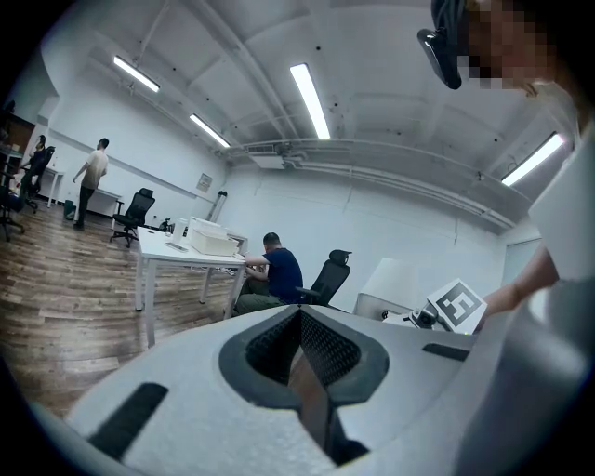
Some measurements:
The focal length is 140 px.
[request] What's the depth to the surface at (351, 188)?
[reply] About 295.5 centimeters
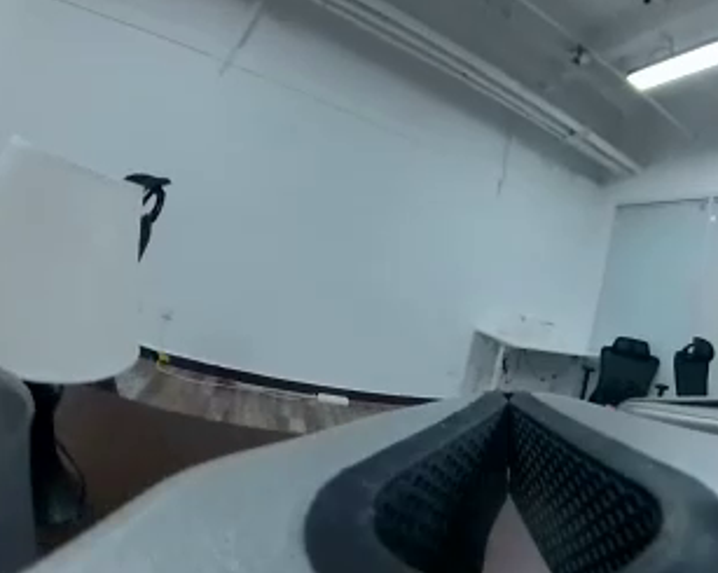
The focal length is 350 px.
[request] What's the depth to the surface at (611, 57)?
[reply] About 214.7 centimeters
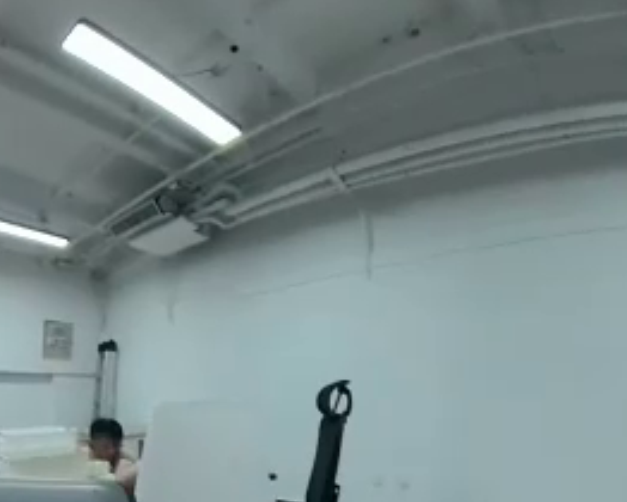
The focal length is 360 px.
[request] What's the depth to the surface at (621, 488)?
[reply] About 153.2 centimeters
